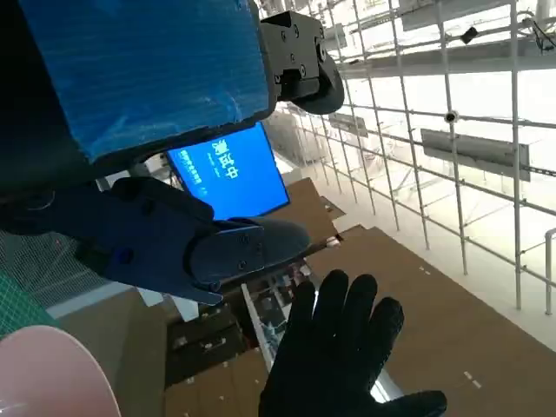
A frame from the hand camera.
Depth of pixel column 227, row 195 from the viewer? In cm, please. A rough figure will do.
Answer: 128 cm
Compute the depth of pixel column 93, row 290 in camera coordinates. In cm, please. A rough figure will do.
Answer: 124 cm
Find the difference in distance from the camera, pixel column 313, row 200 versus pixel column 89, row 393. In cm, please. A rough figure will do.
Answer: 393 cm
